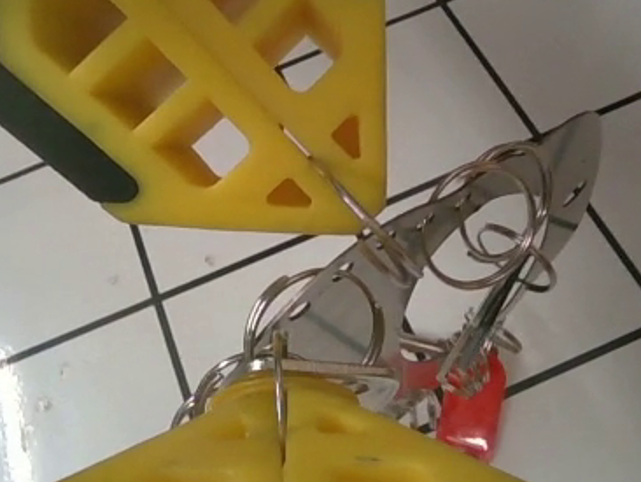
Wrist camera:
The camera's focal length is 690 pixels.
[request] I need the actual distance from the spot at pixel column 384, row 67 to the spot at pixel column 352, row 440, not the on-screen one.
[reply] roughly 4.9 centimeters
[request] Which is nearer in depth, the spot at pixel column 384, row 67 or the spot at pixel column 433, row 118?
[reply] the spot at pixel column 384, row 67
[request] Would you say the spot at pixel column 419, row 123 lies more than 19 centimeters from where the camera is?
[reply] yes
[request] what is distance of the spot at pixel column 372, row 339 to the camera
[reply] roughly 11.7 centimeters
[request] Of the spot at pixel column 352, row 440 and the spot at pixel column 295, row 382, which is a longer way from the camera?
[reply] the spot at pixel column 295, row 382
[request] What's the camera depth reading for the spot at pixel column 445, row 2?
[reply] roughly 38.2 centimeters
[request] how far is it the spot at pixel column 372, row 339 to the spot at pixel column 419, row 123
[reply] roughly 25.0 centimeters
